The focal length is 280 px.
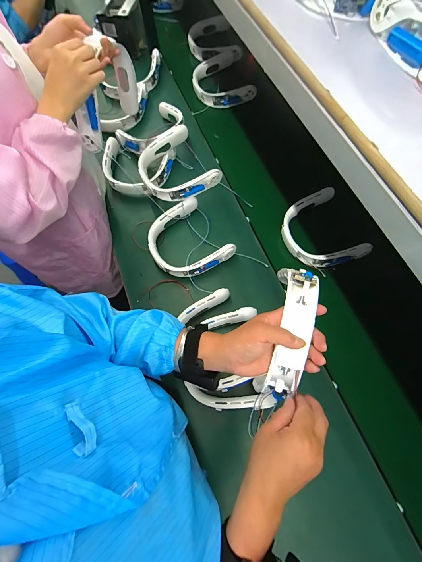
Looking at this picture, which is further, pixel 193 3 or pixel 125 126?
pixel 193 3

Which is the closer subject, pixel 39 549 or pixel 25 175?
pixel 39 549

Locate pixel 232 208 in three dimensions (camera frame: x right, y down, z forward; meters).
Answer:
(0.067, -0.228, 0.867)

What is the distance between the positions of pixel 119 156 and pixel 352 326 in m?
1.03

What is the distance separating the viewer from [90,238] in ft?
2.32

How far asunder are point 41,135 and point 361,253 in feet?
2.51

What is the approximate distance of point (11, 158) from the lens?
0.43m

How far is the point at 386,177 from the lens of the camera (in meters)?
0.30

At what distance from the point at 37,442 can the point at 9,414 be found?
2.9 cm

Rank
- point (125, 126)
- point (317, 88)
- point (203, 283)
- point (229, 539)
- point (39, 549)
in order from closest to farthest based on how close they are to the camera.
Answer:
point (39, 549)
point (229, 539)
point (317, 88)
point (203, 283)
point (125, 126)

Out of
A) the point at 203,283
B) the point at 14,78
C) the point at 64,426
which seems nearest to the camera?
the point at 64,426

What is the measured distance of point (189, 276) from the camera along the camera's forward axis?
78.4cm

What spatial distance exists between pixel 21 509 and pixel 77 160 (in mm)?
546

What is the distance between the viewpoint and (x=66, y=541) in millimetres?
174

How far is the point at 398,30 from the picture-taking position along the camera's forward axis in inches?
13.83

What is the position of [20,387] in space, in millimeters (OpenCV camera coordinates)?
(-140, 78, 204)

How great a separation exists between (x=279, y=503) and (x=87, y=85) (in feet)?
2.33

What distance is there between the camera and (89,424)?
232mm

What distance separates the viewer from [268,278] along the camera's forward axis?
768 mm

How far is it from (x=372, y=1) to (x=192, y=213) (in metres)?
0.59

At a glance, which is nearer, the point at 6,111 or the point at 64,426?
the point at 64,426

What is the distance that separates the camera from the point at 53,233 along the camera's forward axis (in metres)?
0.64

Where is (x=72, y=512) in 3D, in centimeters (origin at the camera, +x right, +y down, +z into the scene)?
(-9.0, 15.0, 17.9)
